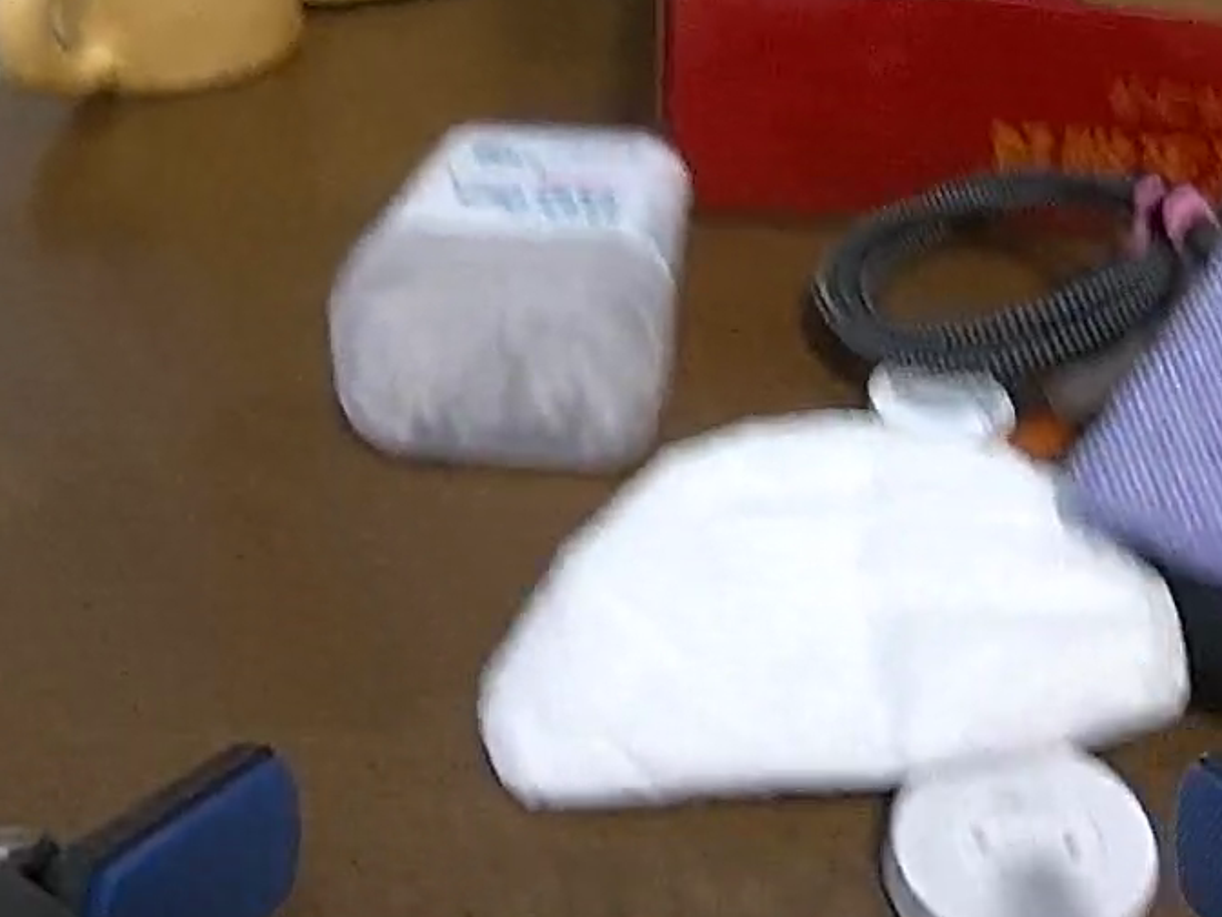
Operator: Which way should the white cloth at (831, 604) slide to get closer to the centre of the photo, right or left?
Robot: left
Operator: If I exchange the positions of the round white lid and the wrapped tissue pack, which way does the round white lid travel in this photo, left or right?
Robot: left
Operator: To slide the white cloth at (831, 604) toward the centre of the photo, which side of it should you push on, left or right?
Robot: right
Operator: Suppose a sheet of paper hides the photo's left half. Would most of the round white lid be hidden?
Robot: no
